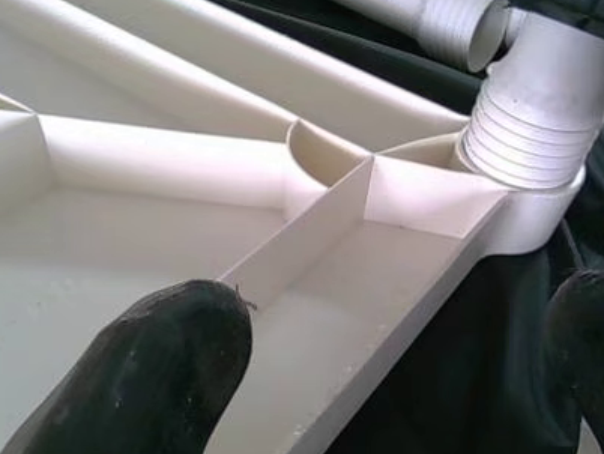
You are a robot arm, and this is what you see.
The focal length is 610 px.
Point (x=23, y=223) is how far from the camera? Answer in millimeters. 238 millimeters.
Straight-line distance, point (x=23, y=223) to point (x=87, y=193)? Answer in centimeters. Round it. approx 3 centimeters
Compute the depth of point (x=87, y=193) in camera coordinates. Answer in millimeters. I'd estimate 256 millimeters.
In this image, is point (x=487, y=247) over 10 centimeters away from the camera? Yes
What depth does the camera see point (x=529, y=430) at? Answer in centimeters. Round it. The camera is 21 centimeters from point (x=529, y=430).
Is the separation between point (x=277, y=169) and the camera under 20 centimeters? No
